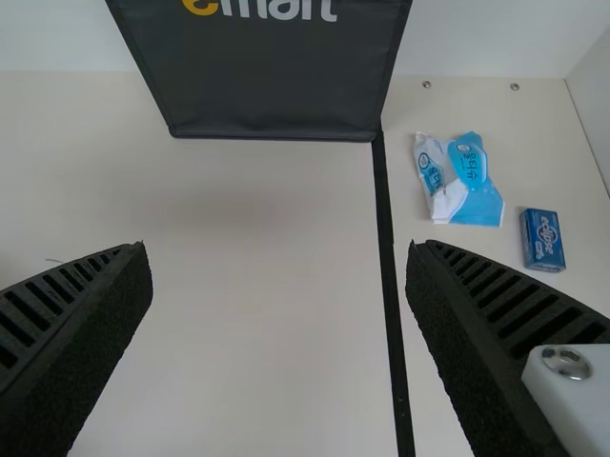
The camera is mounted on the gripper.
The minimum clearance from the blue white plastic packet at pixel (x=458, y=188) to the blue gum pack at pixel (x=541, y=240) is 4cm.
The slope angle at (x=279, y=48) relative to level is 88°.
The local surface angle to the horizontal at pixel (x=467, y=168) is 11°.
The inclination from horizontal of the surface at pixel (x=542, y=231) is 1°.
